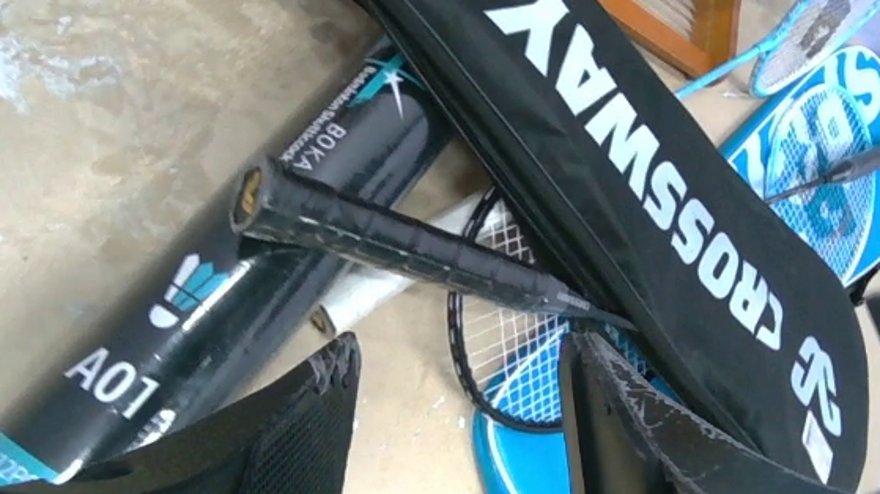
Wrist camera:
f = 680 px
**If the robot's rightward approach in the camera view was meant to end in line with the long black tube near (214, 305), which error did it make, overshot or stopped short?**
overshot

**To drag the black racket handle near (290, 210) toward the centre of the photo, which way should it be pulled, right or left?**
right

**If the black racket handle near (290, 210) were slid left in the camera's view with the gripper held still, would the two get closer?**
no

